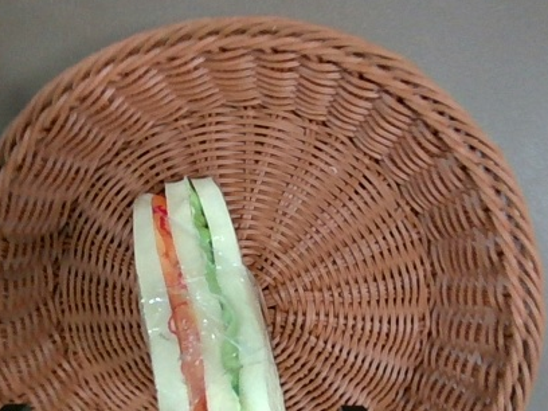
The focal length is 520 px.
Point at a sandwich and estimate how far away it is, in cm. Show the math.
Position in the image: (204, 340)
Edges: (148, 347), (266, 327)
Apparent span = sqrt((266 - 148)^2 + (347 - 327)^2) = 120 px
True span ≈ 5.2 cm
Distance = focal length * true span / apparent span = 520 * 5.2 / 120 = 22.5 cm
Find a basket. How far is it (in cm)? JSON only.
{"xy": [399, 186], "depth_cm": 28.2}
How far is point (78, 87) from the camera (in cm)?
24.3
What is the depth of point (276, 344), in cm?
29.9
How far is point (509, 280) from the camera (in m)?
0.240
